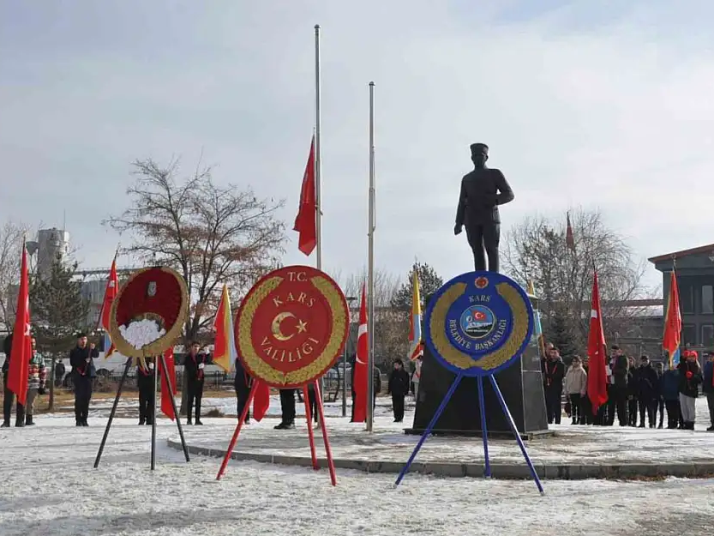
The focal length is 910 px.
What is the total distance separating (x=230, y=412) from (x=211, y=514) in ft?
77.1

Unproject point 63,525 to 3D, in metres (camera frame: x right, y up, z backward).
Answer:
(-2.33, -2.04, -7.30)

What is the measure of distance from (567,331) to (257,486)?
109 ft

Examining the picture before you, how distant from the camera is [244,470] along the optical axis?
10548 millimetres

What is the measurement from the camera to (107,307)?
21894 mm

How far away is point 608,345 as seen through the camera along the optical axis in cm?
5042

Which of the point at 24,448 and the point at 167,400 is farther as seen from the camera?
the point at 167,400

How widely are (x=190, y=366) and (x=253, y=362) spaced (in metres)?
10.4

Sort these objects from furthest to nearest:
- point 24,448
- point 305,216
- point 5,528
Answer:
point 305,216
point 24,448
point 5,528

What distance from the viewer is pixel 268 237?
3445 cm

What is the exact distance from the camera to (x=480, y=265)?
15.1 m

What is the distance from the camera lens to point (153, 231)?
3350cm

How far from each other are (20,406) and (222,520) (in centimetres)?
1244

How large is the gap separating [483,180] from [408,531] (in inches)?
337

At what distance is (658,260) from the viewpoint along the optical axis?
68282 millimetres

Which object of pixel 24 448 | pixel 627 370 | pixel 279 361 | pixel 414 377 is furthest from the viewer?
pixel 414 377

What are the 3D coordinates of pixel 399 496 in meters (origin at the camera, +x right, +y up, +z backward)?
(0.41, -2.20, -8.72)

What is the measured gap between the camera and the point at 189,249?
33.2 metres

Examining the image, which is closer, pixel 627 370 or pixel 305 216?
pixel 305 216

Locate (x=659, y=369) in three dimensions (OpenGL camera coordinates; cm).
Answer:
(750, -251, -2222)

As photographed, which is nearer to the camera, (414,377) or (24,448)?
(24,448)

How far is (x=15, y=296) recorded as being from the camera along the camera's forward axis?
45.4m

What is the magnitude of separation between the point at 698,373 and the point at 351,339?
42.1 meters
